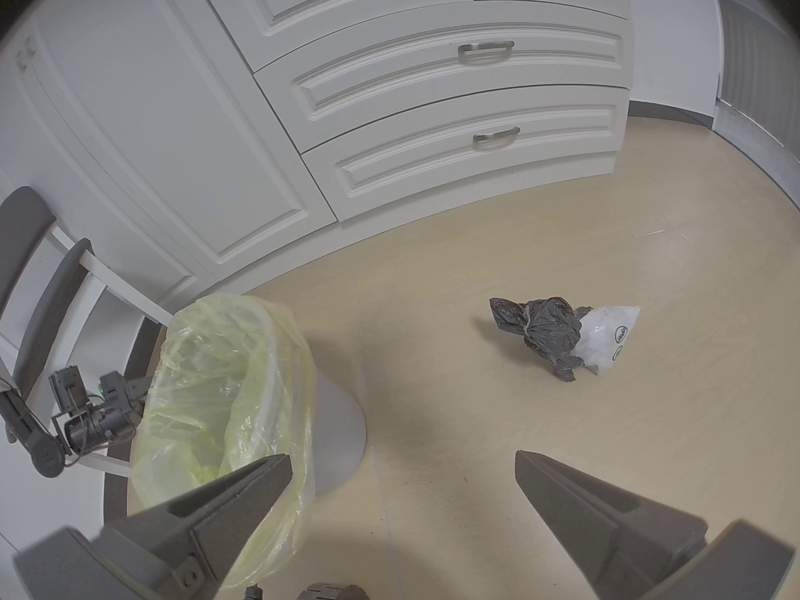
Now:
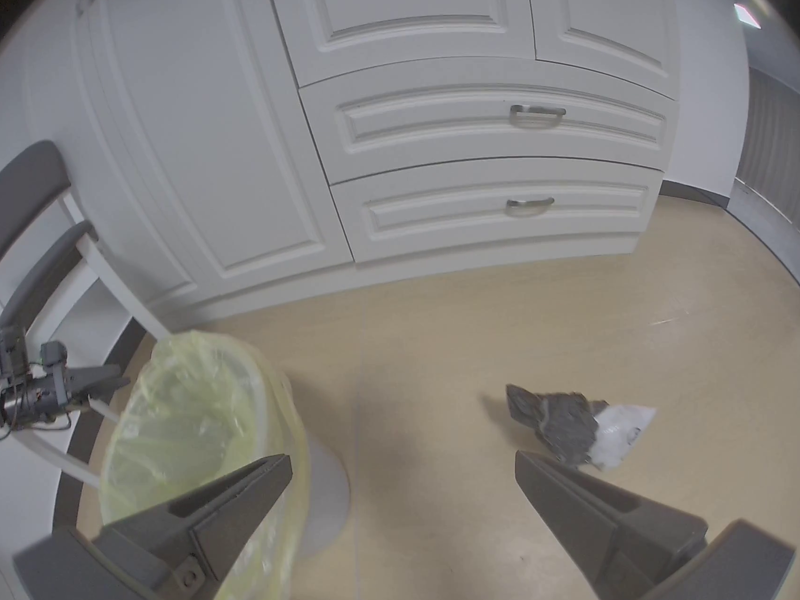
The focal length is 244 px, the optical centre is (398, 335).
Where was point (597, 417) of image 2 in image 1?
[582, 319]
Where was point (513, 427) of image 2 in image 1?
[504, 341]
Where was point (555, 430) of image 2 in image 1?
[538, 329]
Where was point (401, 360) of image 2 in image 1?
[396, 301]
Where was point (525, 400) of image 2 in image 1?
[509, 310]
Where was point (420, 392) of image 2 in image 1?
[417, 325]
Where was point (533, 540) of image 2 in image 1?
[539, 445]
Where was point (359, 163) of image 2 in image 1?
[324, 128]
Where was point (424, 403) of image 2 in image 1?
[422, 334]
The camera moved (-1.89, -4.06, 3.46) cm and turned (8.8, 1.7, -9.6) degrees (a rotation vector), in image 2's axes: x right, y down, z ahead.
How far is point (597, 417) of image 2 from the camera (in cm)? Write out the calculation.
Match in image 1: (582, 319)
Lens distortion: too large to triangulate
Depth by eye ≈ 25.0 cm
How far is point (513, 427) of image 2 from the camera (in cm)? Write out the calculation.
Match in image 1: (504, 341)
Lens distortion: too large to triangulate
Depth by eye ≈ 33.3 cm
